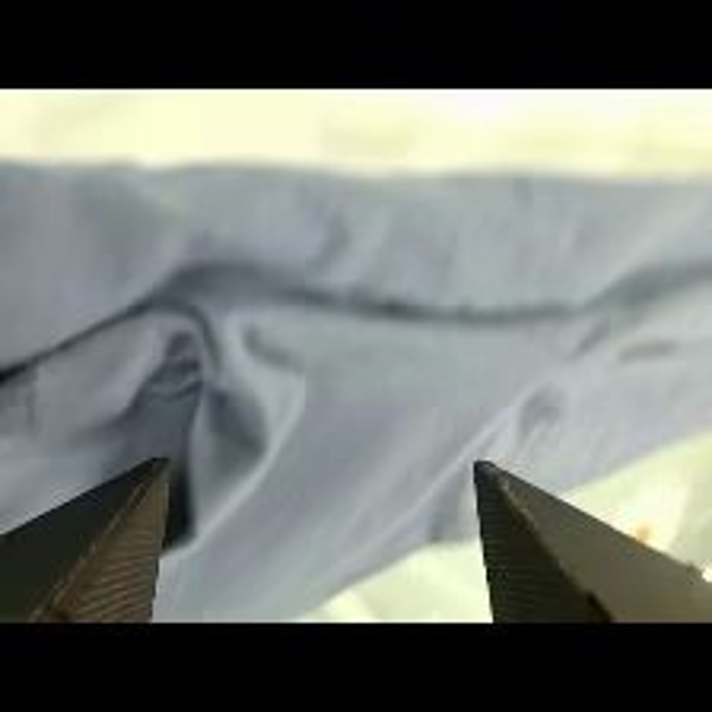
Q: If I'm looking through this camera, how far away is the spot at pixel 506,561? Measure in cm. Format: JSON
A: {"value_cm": 10.3}
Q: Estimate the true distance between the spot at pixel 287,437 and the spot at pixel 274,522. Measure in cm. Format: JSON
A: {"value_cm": 3.9}
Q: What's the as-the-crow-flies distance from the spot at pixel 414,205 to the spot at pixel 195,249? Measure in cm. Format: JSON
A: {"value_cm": 8.1}
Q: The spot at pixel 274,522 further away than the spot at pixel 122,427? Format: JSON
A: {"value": true}
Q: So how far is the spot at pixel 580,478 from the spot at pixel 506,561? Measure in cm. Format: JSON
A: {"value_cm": 34.4}
